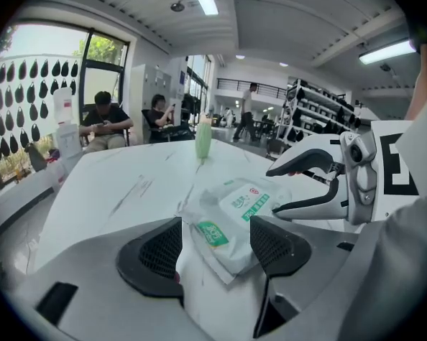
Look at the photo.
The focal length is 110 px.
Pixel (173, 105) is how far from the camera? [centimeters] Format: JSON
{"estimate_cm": 161}
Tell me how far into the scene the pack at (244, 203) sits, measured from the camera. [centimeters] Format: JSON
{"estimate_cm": 16}
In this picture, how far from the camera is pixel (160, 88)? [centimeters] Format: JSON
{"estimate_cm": 187}
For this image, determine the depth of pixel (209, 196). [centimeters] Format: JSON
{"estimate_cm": 17}
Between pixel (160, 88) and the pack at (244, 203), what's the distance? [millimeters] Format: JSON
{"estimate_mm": 2785}
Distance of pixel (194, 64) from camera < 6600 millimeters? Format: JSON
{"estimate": true}
